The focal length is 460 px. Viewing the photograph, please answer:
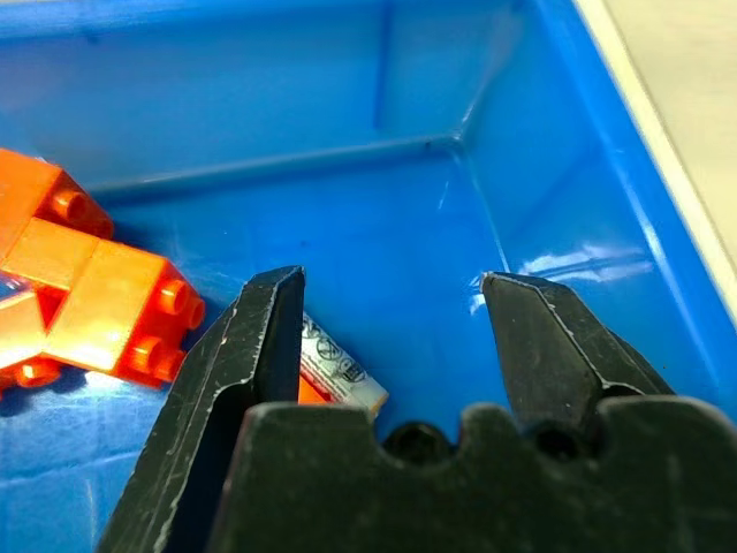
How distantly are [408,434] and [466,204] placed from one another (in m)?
0.14

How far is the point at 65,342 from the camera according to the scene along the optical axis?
12.1 centimetres

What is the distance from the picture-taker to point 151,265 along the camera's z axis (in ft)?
0.43

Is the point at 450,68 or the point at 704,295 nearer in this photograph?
the point at 704,295

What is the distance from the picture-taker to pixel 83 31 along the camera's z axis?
113 mm

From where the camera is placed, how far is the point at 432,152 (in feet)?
0.62

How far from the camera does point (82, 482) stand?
0.458ft

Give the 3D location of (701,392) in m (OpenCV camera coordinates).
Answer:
(0.074, 0.025, 0.098)

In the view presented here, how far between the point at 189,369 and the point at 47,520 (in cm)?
11.6

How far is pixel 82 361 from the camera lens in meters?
0.12

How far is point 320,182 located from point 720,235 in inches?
6.11

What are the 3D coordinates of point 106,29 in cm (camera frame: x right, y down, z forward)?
(-6.5, -6.3, 11.4)

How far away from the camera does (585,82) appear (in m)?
0.12

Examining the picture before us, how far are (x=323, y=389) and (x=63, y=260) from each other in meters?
0.09

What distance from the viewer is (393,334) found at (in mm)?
163

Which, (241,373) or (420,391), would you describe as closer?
(241,373)

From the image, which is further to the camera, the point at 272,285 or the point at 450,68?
the point at 450,68

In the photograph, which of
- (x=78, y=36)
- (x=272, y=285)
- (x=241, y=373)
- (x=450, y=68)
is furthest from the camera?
(x=450, y=68)

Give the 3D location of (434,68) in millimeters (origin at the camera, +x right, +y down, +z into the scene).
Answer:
(24, -70, 152)

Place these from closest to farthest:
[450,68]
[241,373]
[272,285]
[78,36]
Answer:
[241,373]
[272,285]
[78,36]
[450,68]

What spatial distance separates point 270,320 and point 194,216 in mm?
114

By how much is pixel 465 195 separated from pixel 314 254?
0.07 m

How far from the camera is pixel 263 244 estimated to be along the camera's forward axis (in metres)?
0.17
